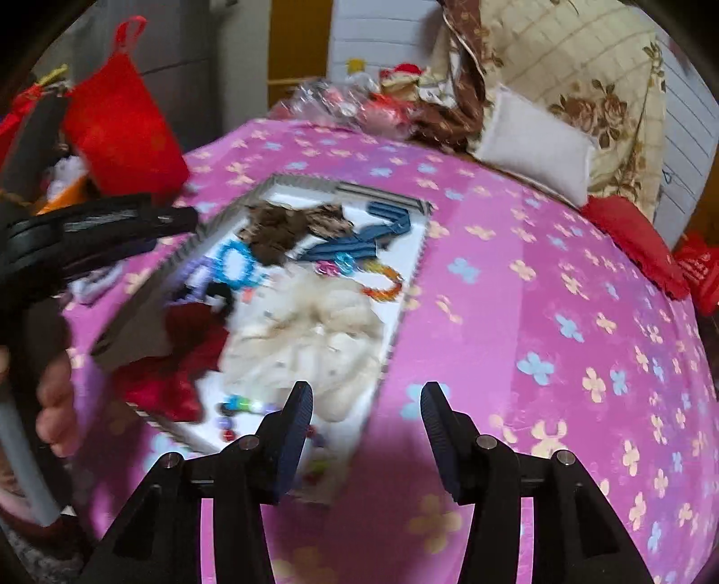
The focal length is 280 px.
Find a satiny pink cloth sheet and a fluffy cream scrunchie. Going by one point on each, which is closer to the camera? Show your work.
Satiny pink cloth sheet: pixel (543, 335), depth ≈ 24.4 cm
Fluffy cream scrunchie: pixel (313, 329), depth ≈ 18.8 cm
Depths: 18.8 < 24.4
Closer: fluffy cream scrunchie
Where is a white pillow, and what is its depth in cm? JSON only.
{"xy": [525, 143], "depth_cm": 62.4}
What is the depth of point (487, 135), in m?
0.677
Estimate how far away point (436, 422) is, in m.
0.095
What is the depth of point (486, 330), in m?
0.241
